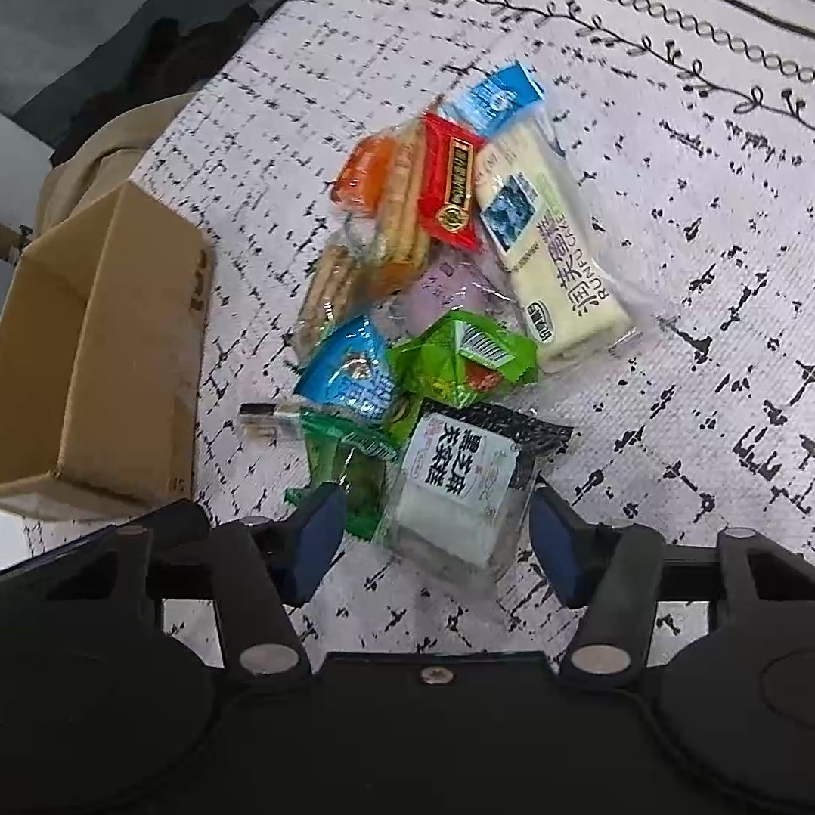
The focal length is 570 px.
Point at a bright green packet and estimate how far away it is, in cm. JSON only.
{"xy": [464, 358], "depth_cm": 20.7}
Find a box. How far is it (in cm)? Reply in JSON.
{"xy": [82, 430], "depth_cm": 24.5}
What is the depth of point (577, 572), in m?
0.090
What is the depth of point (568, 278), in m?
0.205
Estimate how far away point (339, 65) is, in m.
0.395
